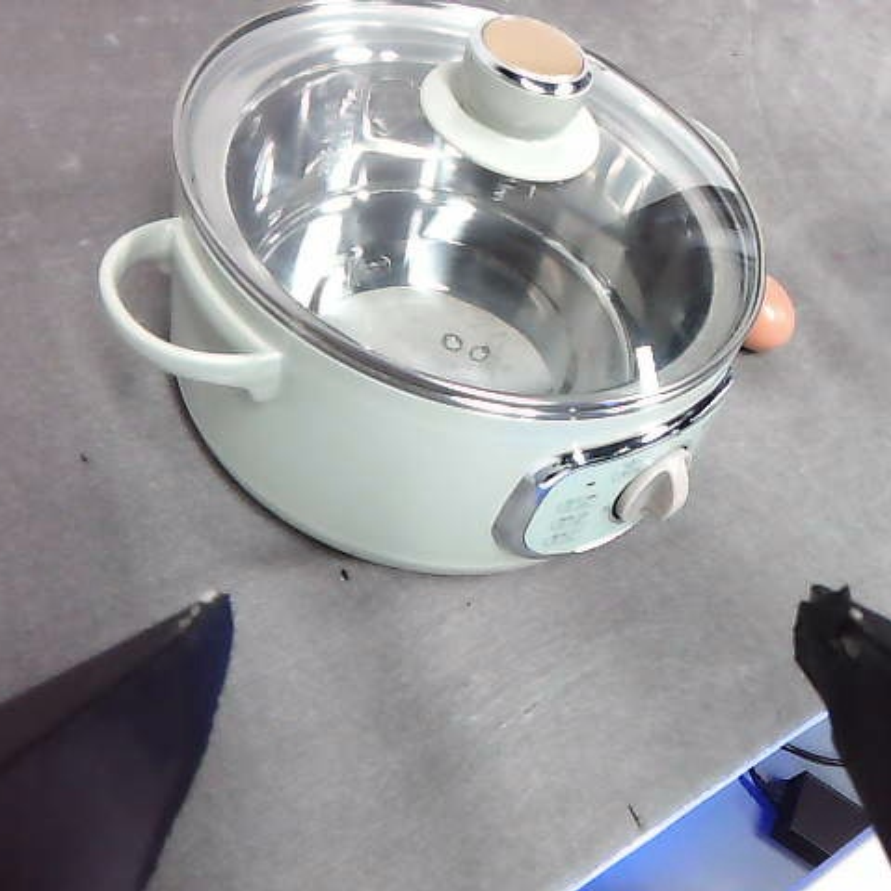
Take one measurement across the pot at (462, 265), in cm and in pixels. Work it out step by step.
Actual size ≈ 21.5 cm
Edges: (175, 159), (709, 414)
Apparent size = √((709 - 175)² + (414 - 159)²) = 592 px
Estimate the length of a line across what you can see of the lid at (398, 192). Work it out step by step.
Actual size ≈ 23.8 cm
Edges: (175, 148), (760, 265)
Apparent size = √((760 - 175)² + (265 - 148)²) = 597 px
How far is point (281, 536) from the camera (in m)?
0.38
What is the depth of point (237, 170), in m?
0.33
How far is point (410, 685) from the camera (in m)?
0.35
